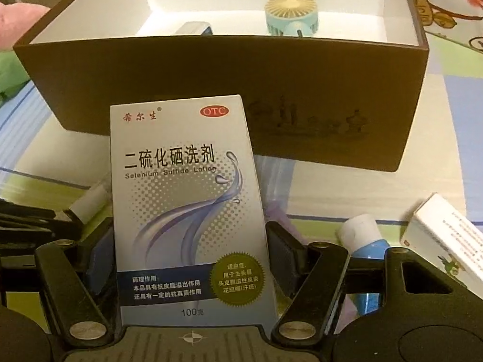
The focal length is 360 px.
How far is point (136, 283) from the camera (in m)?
0.121
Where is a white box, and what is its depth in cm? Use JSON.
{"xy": [188, 217], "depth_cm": 13.0}
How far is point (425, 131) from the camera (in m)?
0.269
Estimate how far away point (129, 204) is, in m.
0.134
